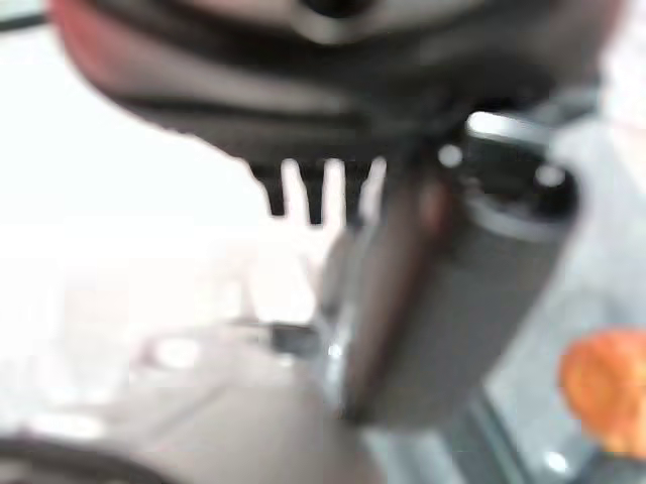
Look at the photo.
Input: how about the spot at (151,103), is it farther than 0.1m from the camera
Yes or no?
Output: no
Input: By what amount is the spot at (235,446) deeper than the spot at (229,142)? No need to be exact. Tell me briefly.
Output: Measured from the camera, the spot at (235,446) sits behind the spot at (229,142) by 0.04m.
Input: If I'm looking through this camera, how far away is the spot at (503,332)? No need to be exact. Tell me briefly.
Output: The z-distance from the camera to the spot at (503,332) is 0.06m.
